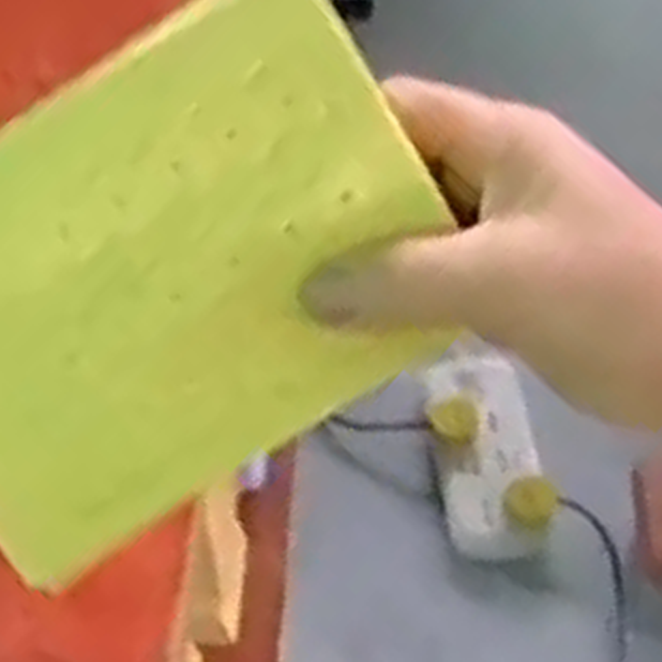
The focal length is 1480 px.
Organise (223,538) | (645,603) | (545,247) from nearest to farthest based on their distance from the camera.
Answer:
(545,247) < (223,538) < (645,603)

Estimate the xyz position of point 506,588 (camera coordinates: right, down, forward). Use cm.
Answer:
(16.0, 23.5, 137.7)

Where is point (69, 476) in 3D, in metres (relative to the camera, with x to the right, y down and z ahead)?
(-0.074, 0.041, 0.418)

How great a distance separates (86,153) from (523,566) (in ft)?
3.42

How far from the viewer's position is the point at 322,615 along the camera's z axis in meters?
1.38

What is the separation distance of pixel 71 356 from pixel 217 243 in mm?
52

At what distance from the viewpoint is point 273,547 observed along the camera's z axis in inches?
40.81

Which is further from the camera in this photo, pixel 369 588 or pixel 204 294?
pixel 369 588

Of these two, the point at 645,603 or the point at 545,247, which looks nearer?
the point at 545,247

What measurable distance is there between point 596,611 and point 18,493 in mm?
1016

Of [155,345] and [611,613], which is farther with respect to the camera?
[611,613]

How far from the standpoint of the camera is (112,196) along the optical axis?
0.40 metres

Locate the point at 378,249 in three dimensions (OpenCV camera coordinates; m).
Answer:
(0.013, -0.022, 0.402)

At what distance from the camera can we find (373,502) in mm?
1393

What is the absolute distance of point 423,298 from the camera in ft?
1.29

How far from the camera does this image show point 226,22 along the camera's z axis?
0.39 metres

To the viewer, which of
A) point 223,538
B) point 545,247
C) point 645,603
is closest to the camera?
point 545,247

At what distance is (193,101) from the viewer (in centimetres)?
39.4

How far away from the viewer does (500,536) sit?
1379 mm

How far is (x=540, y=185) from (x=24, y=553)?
18.0 centimetres

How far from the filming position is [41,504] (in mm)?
420

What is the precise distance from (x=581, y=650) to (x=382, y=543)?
0.662 feet

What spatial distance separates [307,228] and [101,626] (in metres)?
0.15
